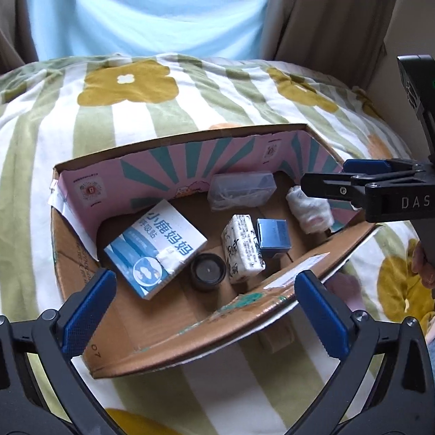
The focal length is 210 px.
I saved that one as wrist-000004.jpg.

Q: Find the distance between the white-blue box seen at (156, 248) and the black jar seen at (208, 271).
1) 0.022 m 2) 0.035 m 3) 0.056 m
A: 3) 0.056 m
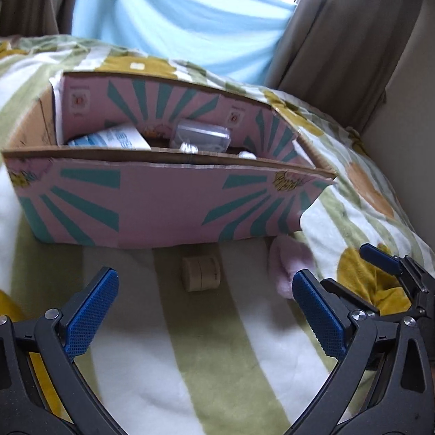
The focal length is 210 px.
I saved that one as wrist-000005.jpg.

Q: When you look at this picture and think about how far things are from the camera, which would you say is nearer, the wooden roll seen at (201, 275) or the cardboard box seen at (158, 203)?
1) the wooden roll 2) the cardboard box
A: 2) the cardboard box
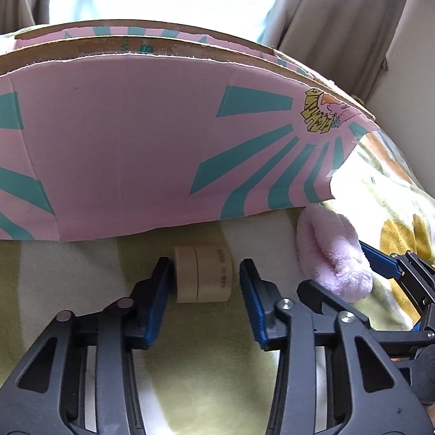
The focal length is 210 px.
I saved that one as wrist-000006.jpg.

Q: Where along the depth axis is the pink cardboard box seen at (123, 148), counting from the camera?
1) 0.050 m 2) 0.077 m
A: 2) 0.077 m
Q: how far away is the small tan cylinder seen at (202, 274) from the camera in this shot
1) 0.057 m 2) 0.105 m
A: 2) 0.105 m
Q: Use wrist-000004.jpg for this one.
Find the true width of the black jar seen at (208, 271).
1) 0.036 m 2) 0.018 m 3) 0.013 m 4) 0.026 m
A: 1) 0.036 m
